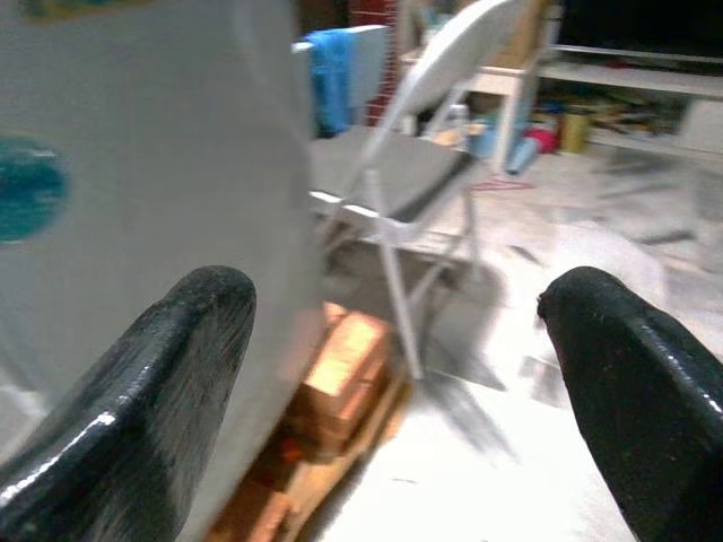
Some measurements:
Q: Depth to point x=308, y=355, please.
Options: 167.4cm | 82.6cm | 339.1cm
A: 82.6cm
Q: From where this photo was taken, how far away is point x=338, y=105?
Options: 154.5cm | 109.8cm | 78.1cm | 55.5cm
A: 109.8cm
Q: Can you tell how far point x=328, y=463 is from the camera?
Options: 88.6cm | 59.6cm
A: 88.6cm
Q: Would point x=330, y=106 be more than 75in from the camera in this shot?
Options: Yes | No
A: No
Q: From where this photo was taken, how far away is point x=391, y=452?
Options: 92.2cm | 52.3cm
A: 92.2cm
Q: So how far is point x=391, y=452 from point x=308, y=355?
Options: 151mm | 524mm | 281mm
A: 281mm
